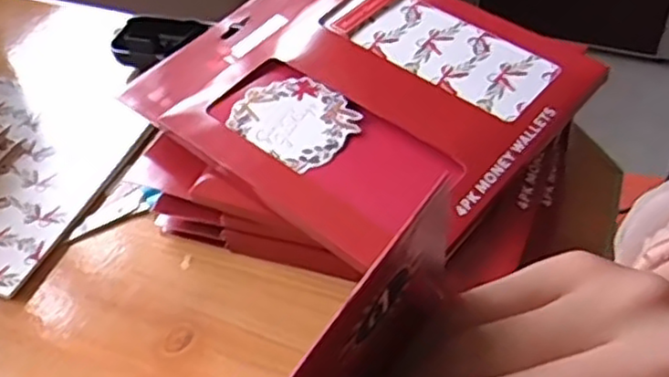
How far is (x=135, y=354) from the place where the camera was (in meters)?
0.385

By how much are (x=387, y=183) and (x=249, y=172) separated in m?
0.076

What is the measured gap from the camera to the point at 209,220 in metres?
0.408

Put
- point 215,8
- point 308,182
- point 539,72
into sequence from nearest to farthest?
point 308,182 → point 539,72 → point 215,8

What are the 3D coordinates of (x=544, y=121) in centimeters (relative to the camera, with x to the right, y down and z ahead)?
(11.7, -3.7, 38.1)

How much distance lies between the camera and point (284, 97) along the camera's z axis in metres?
0.404

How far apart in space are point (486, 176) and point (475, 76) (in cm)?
7.5

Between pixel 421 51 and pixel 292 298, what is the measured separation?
0.169 meters

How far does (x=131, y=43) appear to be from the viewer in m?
0.537

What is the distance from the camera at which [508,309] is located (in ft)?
0.478

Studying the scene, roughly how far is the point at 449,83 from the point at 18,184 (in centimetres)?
29.7

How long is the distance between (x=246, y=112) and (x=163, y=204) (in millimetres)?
76

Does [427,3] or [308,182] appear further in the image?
[427,3]

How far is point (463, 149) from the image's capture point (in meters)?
0.370

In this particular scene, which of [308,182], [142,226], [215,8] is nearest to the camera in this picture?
[308,182]

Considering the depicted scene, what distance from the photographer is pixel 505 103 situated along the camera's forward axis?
391mm

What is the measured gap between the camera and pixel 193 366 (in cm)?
37.9

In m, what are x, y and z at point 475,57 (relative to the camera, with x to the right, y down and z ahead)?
(0.086, -0.079, 0.415)

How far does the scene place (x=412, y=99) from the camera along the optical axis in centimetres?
39.6

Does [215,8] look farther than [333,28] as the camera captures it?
Yes

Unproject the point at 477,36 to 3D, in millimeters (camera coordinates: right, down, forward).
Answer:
(89, -94, 427)

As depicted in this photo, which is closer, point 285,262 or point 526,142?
point 526,142

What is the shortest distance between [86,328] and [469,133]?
243 mm
